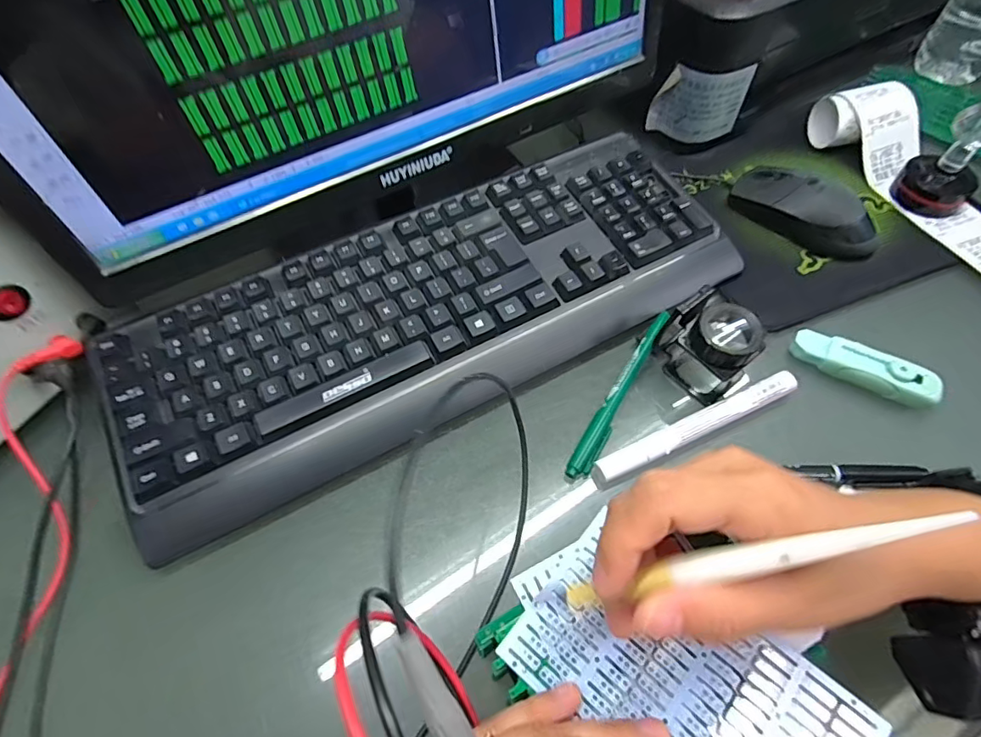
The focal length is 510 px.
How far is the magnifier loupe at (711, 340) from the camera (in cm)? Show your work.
Edges: (747, 308), (690, 398)
Physical size across the line of sight ≈ 6.9 cm
Apparent size = sqrt((747 - 690)^2 + (398 - 308)^2) = 107 px
Depth = focal length * physical size / apparent size = 510 * 6.9 / 107 = 32.9 cm
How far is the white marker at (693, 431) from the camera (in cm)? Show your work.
Edges: (593, 479), (796, 378)
Physical size across the line of sight ≈ 14.3 cm
Apparent size = sqrt((796 - 593)^2 + (479 - 378)^2) = 227 px
Depth = focal length * physical size / apparent size = 510 * 14.3 / 227 = 32.1 cm
